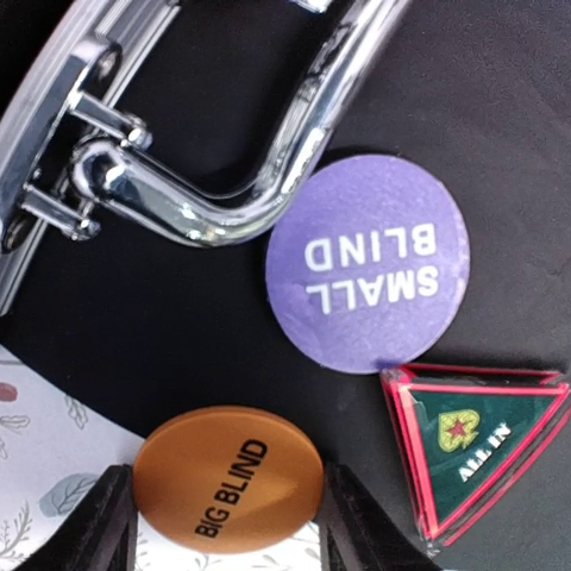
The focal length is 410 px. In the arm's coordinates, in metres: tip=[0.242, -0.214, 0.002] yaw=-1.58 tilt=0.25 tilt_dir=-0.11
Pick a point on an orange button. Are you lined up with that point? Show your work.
Orange button: pixel (227, 476)
Going straight down, the gripper lands at: (227, 485)
Error right in the image ≈ 0.000 m
Error up in the image ≈ 0.006 m
Image right, in the arm's axes = (cos(yaw), sin(yaw)) = (cos(-1.58), sin(-1.58)) = (-0.009, -1.000)
Image up, in the arm's axes = (-sin(yaw), cos(yaw)) = (1.000, -0.009)
Move = error right × image right + error up × image up = 0.000 × (-0.009, -1.000) + 0.006 × (1.000, -0.009) = (0.006, 0.000) m
New position = tip + move = (0.242, -0.214) + (0.006, 0.000) = (0.248, -0.214) m
Distance to move = √(0.006² + 0.000²) = 0.006 m
Lined up (within 0.02 m)? 0.006 < 0.02, so yes
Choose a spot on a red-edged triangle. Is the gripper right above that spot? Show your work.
Red-edged triangle: pixel (474, 427)
Going straight down, the gripper lands at: (227, 485)
Error right in the image ≈ 0.065 m
Error up in the image ≈ 0.015 m
Image right, in the arm's axes = (cos(yaw), sin(yaw)) = (cos(-1.58), sin(-1.58)) = (-0.009, -1.000)
Image up, in the arm's axes = (-sin(yaw), cos(yaw)) = (1.000, -0.009)
Move = error right × image right + error up × image up = 0.065 × (-0.009, -1.000) + 0.015 × (1.000, -0.009) = (0.014, -0.065) m
New position = tip + move = (0.242, -0.214) + (0.014, -0.065) = (0.256, -0.279) m
Distance to move = √(0.014² + (-0.065)²) = 0.066 m
Lined up (within 0.02 m)? 0.066 ≥ 0.02, so no
